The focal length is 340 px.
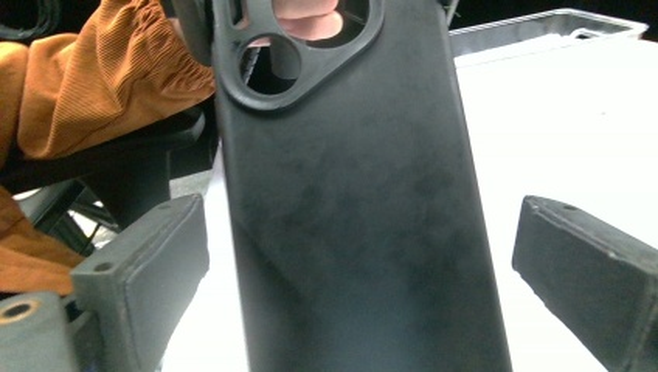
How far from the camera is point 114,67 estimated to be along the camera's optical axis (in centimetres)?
27.7

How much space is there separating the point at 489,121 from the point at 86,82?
0.350 metres

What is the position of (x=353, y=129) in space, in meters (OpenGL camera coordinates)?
(0.007, 0.015, -0.091)

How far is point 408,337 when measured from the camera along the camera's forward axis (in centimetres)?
9.6

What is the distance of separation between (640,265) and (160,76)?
31.3 centimetres

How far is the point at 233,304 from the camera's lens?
205mm

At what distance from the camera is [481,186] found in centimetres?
25.0

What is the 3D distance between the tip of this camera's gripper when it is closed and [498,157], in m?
0.212

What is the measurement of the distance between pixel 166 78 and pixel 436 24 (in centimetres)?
25.3

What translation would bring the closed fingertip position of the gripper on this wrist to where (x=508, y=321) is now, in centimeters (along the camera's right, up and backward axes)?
(8.0, -6.1, -5.3)

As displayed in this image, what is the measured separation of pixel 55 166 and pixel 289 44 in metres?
0.373

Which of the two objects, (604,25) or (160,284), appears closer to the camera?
(160,284)

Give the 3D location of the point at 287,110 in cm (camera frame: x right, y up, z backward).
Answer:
(-1.1, 2.0, -9.0)

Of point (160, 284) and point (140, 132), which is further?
point (140, 132)

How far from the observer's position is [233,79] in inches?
3.44

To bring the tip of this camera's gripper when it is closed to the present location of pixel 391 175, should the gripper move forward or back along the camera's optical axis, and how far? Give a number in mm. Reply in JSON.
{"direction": "back", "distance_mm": 21}

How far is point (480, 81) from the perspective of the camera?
0.269 m

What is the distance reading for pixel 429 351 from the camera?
0.314 ft

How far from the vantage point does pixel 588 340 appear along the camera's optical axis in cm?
6.7

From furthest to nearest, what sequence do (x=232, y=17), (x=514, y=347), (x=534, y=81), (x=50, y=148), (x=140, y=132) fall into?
(x=140, y=132)
(x=50, y=148)
(x=534, y=81)
(x=514, y=347)
(x=232, y=17)

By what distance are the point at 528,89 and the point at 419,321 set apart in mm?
260

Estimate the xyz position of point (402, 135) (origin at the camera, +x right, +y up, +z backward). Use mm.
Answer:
(20, 14, -93)

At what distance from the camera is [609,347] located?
0.205 feet

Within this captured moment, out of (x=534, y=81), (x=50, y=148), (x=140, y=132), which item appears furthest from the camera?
(x=140, y=132)

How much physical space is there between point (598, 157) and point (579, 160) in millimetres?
14

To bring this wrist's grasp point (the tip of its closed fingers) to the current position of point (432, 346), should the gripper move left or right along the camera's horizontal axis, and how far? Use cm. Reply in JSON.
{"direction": "right", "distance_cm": 2.1}
